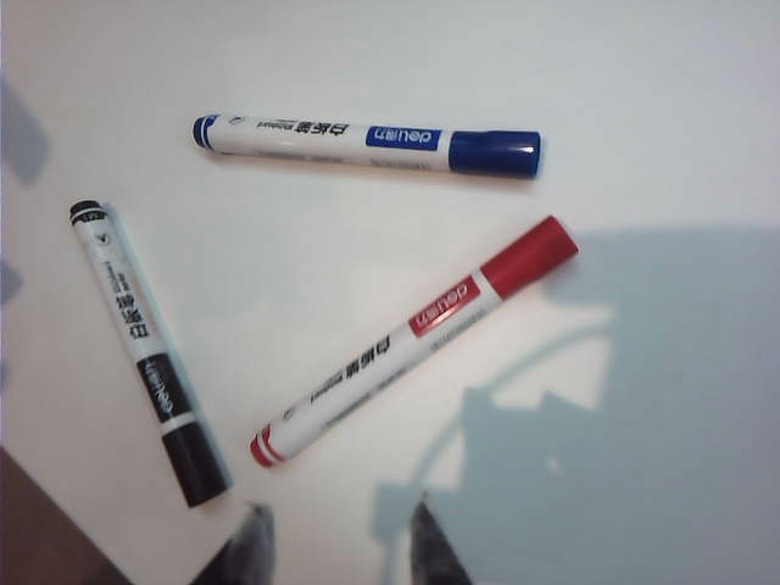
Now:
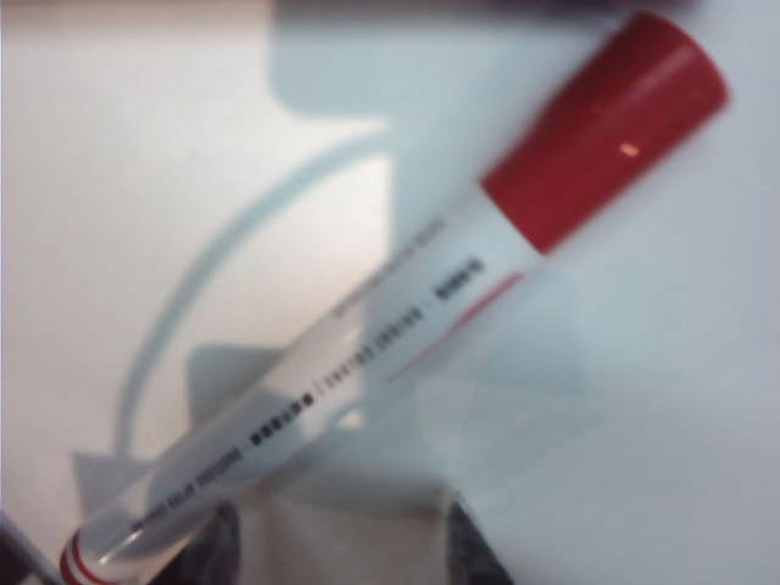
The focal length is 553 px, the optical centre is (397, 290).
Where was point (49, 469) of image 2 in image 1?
[223, 354]
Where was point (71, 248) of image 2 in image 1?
[269, 243]
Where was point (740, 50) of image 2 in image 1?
[546, 183]
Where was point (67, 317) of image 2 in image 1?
[257, 275]
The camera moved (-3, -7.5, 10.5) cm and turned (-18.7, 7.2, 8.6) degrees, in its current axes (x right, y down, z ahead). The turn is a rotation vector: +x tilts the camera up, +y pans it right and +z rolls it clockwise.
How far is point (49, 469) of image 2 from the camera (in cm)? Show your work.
In image 1: (223, 354)
Lens distortion: small
With the camera's turn undone = (223, 354) rotated by (18.7, -7.2, -8.6) degrees = (139, 203)
Shift in y = 203 − 469 = -266 px
Pixels from centre = 203 − 290 = -87 px
Depth = (focal length × move down − pixels from centre × move ahead) ÷ shift = (553 × (-7.5) − (-87) × 10.5) ÷ (-266) = (-4147.5 − (-913.5)) ÷ (-266) = -3234 ÷ (-266) = 12.2 cm
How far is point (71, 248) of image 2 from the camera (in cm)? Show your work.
In image 1: (269, 243)
Lens distortion: small
With the camera's turn undone = (269, 243) rotated by (18.7, -7.2, -8.6) degrees = (158, 72)
Shift in y = 72 − 248 = -176 px
Pixels from centre = 72 − 290 = -218 px
Depth = (focal length × move down − pixels from centre × move ahead) ÷ shift = (553 × (-7.5) − (-218) × 10.5) ÷ (-176) = (-4147.5 − (-2289)) ÷ (-176) = -1858.5 ÷ (-176) = 10.6 cm
